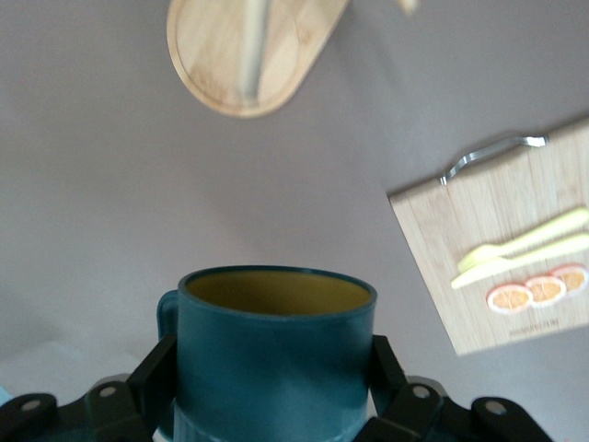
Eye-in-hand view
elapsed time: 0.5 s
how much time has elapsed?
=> 0.5 s has elapsed.
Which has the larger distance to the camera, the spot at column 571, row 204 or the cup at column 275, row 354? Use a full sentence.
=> Between the spot at column 571, row 204 and the cup at column 275, row 354, the object deeper in the scene is the spot at column 571, row 204.
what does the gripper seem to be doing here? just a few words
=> picking up or holding a mug
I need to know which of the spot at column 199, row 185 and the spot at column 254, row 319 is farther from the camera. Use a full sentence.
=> Comparing the spot at column 254, row 319 and the spot at column 199, row 185, the more distant object is the spot at column 199, row 185.
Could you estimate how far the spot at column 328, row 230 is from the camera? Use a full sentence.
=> The distance between the lens and the spot at column 328, row 230 is 47.3cm.
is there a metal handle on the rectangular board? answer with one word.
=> yes
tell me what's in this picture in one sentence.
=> a black gripper is around a blue mug with a yellowish inside, with a rounded wooden piece and a wooden board with a metal handle on a grey surface.
